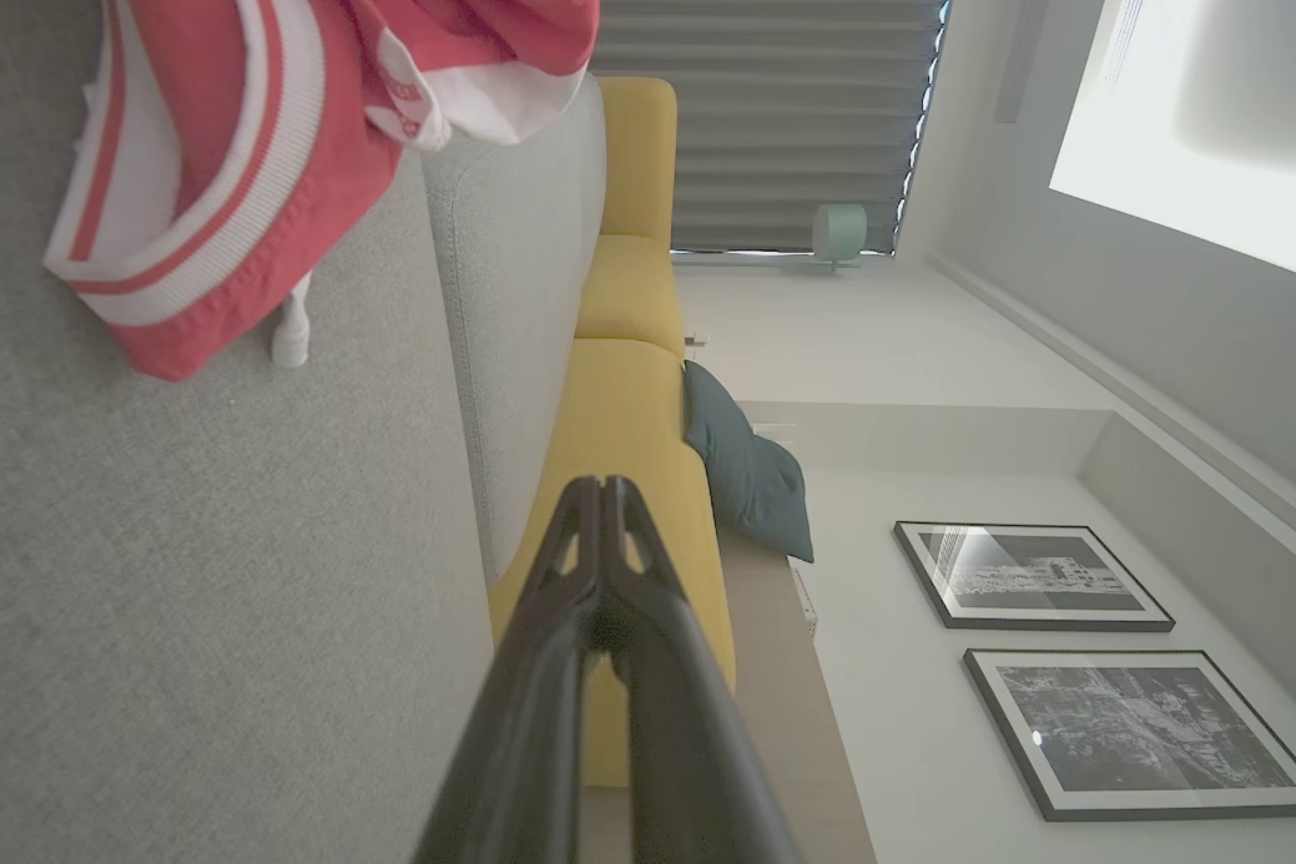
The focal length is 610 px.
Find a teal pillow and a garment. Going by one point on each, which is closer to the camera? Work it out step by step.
Teal pillow: pixel (755, 473), depth ≈ 143.2 cm
Garment: pixel (283, 70), depth ≈ 12.2 cm
Depths: 12.2 < 143.2
Closer to the camera: garment
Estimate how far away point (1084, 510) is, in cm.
202.7
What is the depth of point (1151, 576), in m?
1.722
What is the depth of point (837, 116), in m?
3.362
